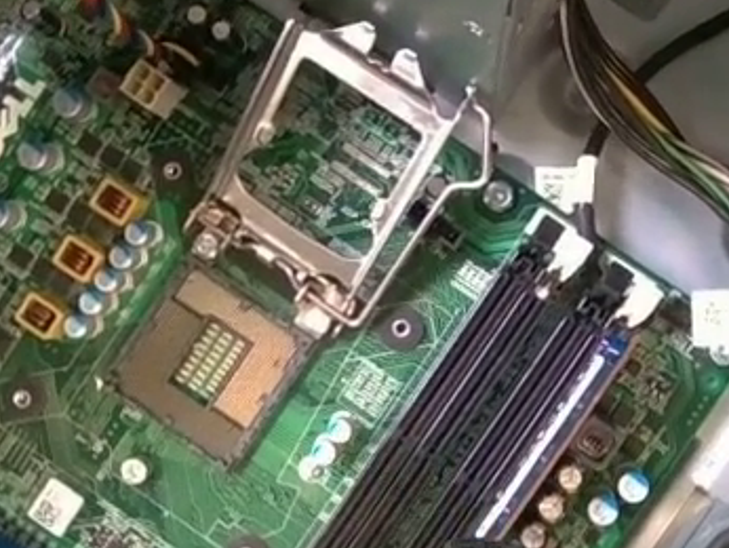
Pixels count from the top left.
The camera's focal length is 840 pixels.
the surface at (243, 502) depth estimate: 22.7 centimeters
3D distance between the surface at (53, 104) and the surface at (506, 51): 12.4 centimeters
the surface at (205, 449) → the surface at (243, 502) length: 1.8 centimeters
